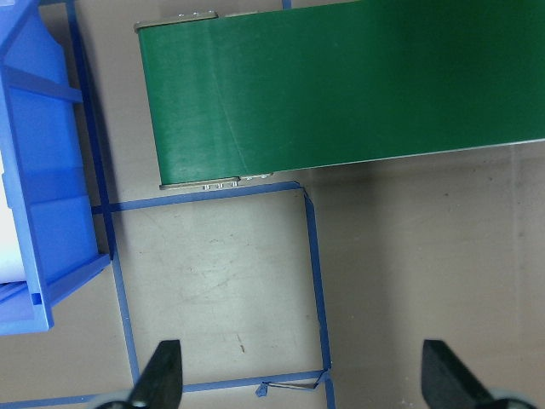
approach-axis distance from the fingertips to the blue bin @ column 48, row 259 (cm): 20.4
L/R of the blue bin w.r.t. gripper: left
